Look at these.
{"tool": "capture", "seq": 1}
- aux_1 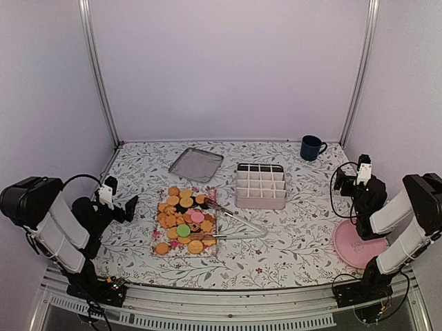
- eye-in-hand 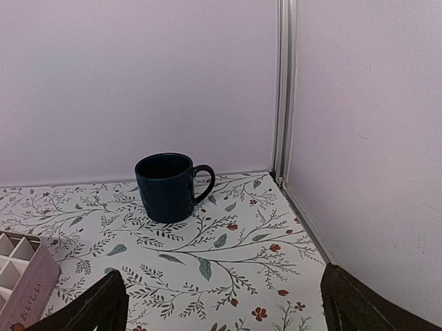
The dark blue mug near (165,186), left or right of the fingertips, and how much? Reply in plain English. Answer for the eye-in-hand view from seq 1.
3.1 inches left, approximately.

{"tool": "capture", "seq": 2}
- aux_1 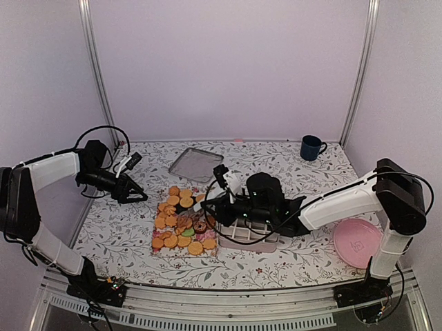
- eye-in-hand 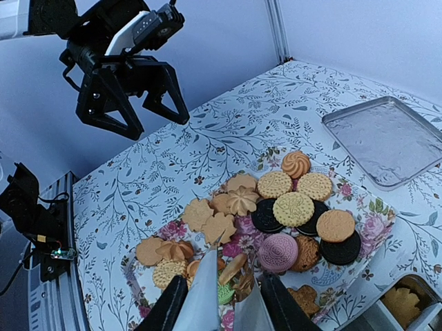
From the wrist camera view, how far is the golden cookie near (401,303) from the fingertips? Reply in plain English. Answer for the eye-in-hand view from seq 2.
7.2 inches from the fingertips.

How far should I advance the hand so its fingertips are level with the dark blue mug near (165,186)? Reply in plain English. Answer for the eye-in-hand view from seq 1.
Around 8.4 inches forward.

